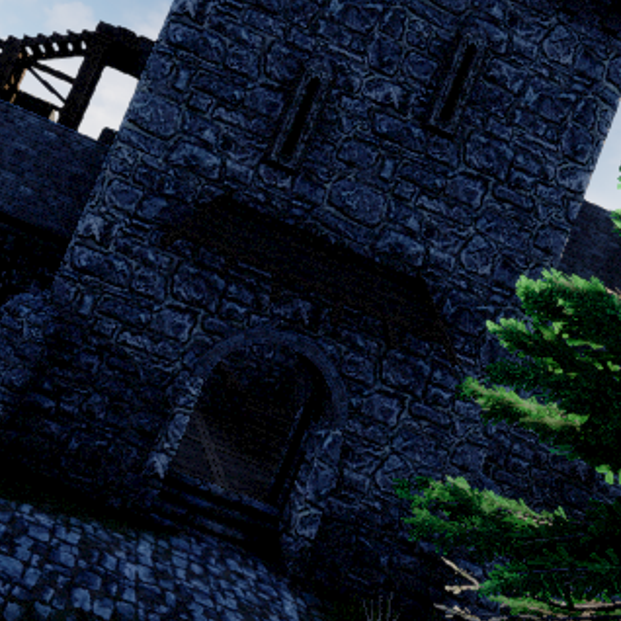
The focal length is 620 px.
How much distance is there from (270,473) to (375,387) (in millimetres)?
5016

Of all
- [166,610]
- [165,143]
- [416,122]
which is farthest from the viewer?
[416,122]

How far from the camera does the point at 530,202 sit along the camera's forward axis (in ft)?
47.1

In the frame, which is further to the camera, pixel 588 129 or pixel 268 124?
pixel 588 129

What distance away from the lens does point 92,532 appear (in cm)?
1046

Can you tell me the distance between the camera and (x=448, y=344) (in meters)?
13.3

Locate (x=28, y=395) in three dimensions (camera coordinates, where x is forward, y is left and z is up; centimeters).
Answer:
(1156, 540, -165)

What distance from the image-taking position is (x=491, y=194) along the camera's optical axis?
14.1 m

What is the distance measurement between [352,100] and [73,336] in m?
7.52

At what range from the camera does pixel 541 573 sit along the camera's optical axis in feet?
17.8

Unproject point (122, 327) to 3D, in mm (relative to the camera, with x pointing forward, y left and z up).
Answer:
(12250, 3777, -344)

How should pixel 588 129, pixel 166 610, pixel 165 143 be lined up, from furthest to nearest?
1. pixel 588 129
2. pixel 165 143
3. pixel 166 610

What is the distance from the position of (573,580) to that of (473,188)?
9776 mm

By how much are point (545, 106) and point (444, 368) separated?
6.07 m

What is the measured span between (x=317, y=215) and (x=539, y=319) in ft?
23.2

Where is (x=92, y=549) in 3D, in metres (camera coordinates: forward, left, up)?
(9.95, 3.44, -3.73)

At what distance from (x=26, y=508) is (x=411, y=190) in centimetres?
954

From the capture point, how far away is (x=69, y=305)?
469 inches

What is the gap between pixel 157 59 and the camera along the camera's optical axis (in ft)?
39.0

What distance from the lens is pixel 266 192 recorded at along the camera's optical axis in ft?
41.8

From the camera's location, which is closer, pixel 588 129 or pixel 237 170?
pixel 237 170

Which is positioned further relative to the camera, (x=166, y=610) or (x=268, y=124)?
(x=268, y=124)

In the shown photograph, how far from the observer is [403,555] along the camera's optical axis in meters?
14.2
